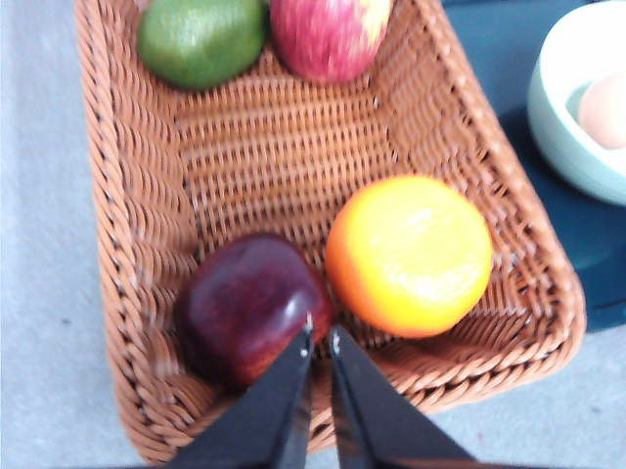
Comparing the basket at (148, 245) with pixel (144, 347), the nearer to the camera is pixel (144, 347).
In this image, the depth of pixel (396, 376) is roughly 180 mm.
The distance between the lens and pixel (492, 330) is 212 mm.
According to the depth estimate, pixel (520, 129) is 317 mm from the camera.
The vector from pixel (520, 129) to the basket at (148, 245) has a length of 260 mm.
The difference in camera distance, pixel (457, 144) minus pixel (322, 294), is 56 mm.
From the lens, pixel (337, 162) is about 276 mm away.
